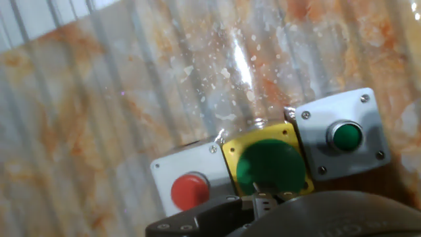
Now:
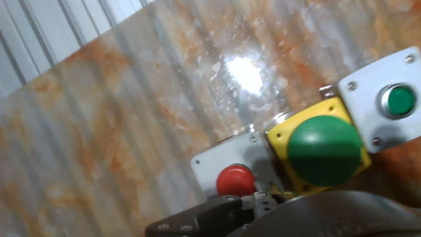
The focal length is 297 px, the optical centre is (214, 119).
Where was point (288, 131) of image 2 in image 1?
[241, 148]
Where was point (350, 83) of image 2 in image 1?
[305, 112]
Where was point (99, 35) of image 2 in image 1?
[75, 18]
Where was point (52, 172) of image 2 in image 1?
[13, 147]
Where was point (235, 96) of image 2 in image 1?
[202, 101]
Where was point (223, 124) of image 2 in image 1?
[187, 126]
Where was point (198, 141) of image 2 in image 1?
[161, 140]
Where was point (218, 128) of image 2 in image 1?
[182, 129]
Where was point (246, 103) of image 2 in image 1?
[212, 110]
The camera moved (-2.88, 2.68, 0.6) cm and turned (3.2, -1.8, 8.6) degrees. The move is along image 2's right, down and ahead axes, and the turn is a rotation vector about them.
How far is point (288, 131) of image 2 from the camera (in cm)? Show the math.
Match in image 1: (241, 148)
Lens distortion: small
Without the rotation = (241, 148) rotated by (-3.2, 1.8, -8.6) degrees = (256, 160)
Parallax in x = 256 − 288 = -32 px
Pixels from centre = 256 − 214 = 42 px
Depth = (focal length × move right − pixels from centre × move ahead) ÷ parallax = (297 × (-2.88) − 42 × 0.6) ÷ (-32) = (-855.36 − 25.2) ÷ (-32) = -880.56 ÷ (-32) = 27.5 cm
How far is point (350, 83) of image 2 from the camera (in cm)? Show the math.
Match in image 1: (305, 112)
Lens distortion: small
Without the rotation = (305, 112) rotated by (-3.2, 1.8, -8.6) degrees = (314, 114)
Parallax in x = 314 − 350 = -36 px
Pixels from centre = 314 − 214 = 100 px
Depth = (focal length × move right − pixels from centre × move ahead) ÷ parallax = (297 × (-2.88) − 100 × 0.6) ÷ (-36) = (-855.36 − 60) ÷ (-36) = -915.36 ÷ (-36) = 25.4 cm
